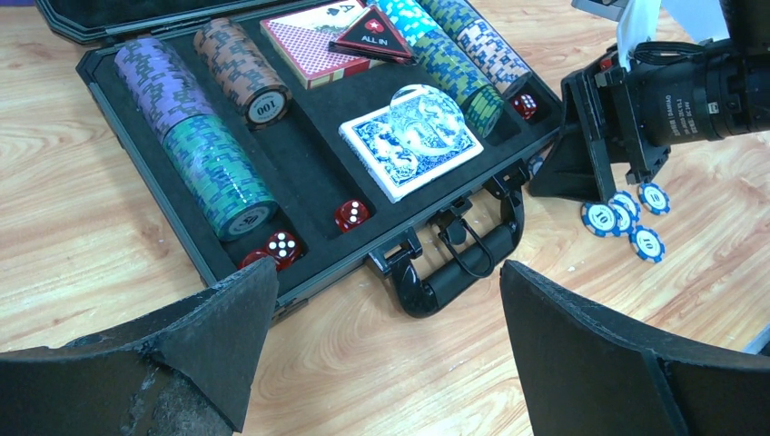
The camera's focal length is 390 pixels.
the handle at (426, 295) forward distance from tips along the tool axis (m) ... 0.051
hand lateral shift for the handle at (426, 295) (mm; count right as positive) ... +25
